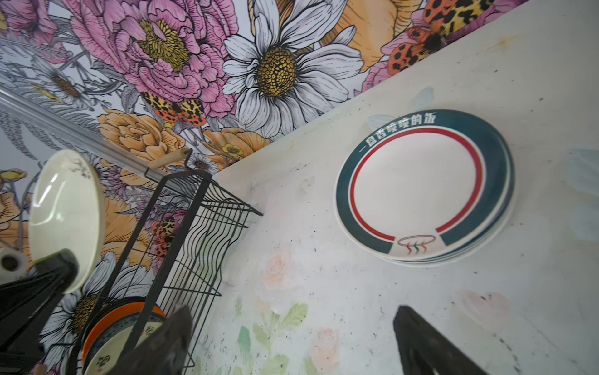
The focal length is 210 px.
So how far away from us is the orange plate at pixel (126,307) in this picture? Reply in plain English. Measured from the camera, the orange plate at pixel (126,307) is 47.2 centimetres away.
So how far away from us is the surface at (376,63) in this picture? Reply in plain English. Measured from the camera, the surface at (376,63) is 39.1 centimetres away.
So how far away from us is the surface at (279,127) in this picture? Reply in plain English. Measured from the camera, the surface at (279,127) is 55.0 centimetres away.
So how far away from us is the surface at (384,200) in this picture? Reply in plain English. Measured from the camera, the surface at (384,200) is 26.7 centimetres away.
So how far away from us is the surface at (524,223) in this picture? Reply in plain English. Measured from the camera, the surface at (524,223) is 19.6 centimetres away.
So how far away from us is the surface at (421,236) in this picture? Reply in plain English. Measured from the camera, the surface at (421,236) is 21.8 centimetres away.
